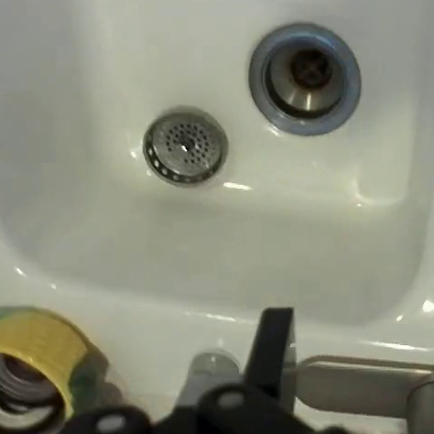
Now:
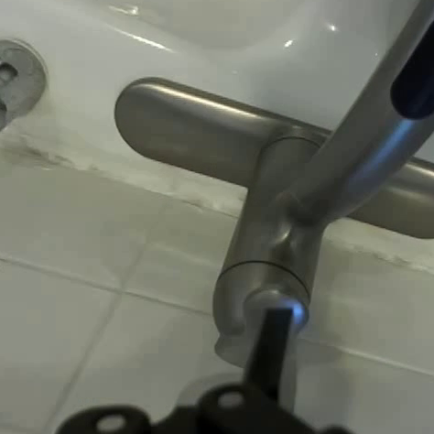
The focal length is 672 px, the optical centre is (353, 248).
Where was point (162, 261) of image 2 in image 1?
out of view
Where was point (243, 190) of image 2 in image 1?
[401, 420]
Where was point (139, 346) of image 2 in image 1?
out of view
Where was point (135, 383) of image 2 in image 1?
out of view
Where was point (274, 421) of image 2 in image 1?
on the gripper
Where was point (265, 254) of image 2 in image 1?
out of view
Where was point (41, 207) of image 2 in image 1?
out of view
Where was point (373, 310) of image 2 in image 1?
out of view
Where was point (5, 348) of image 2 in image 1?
out of view
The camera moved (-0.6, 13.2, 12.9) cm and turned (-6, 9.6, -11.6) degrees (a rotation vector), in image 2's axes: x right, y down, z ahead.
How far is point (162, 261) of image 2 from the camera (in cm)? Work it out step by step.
In image 1: out of view, so can't triangulate
Depth ≈ 45.5 cm
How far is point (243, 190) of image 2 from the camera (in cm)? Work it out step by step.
In image 1: (401, 420)
Lens distortion: small
Corrected for the turn = (401, 420) rotated by (6, -9.6, 11.6) degrees = (261, 343)
Parallax in y = 343 - 190 = 153 px
Pixels from centre = 343 - 248 = 95 px
Depth = (focal length * move down - pixels from centre * move ahead) / parallax = (672 * 13.2 - 95 * 12.9) / 153 = (8870.4 - 1225.5) / 153 = 7644.9 / 153 = 50.0 cm
